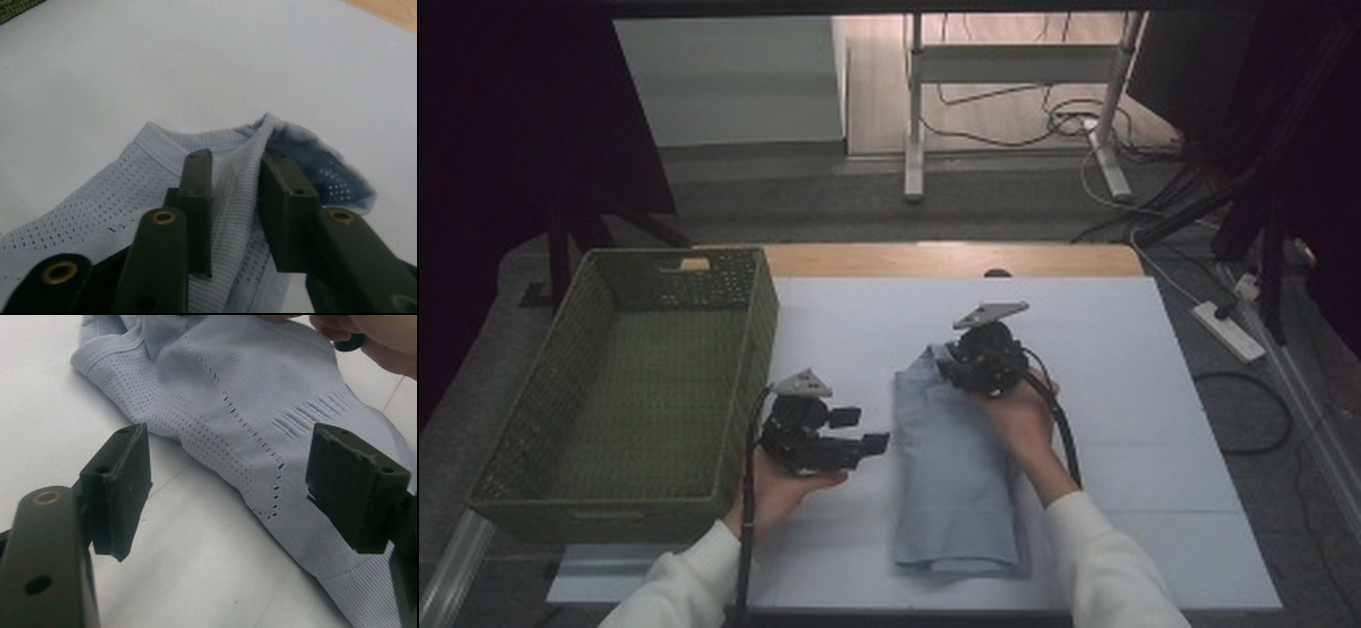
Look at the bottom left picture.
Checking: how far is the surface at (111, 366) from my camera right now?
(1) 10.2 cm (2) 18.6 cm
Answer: (2)
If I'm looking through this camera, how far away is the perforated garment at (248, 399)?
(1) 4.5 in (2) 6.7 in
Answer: (2)
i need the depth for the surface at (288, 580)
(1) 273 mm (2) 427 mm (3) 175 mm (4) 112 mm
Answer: (3)
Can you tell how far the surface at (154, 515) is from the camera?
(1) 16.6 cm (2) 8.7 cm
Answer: (1)
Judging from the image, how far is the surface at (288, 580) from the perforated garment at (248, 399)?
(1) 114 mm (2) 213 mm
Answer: (1)
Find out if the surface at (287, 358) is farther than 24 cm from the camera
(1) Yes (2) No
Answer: (2)
